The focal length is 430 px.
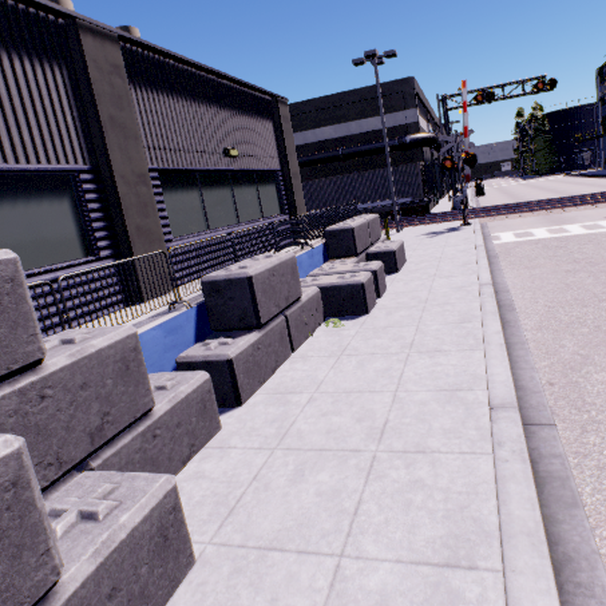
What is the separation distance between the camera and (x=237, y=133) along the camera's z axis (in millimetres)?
12270

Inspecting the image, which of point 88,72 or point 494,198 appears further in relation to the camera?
point 494,198

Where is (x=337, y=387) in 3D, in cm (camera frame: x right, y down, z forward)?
(57, 125, 661)

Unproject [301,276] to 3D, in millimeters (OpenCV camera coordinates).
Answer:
(27, -761, 11515)

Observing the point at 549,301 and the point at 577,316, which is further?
the point at 549,301

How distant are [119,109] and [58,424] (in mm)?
6305

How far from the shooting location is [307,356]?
8101 mm

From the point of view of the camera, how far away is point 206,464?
5382 millimetres

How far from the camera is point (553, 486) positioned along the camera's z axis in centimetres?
403

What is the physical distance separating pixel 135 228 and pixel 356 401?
17.3 ft

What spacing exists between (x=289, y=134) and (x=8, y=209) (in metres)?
10.5

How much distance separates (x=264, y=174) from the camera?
13.9 m

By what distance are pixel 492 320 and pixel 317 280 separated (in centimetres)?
430

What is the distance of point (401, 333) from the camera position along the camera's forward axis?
8.25 m

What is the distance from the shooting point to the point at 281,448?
5.35 m

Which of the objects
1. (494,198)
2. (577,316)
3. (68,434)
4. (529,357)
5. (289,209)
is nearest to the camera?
(68,434)

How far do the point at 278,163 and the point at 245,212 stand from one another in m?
3.05

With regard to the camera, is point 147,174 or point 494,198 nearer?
point 147,174

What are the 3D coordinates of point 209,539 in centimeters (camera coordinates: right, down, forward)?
(-80, 210, 420)

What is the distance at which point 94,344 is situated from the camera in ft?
14.5

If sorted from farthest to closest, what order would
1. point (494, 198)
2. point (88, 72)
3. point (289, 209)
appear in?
point (494, 198) → point (289, 209) → point (88, 72)

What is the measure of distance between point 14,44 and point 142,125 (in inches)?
99.3

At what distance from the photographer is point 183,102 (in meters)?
10.1
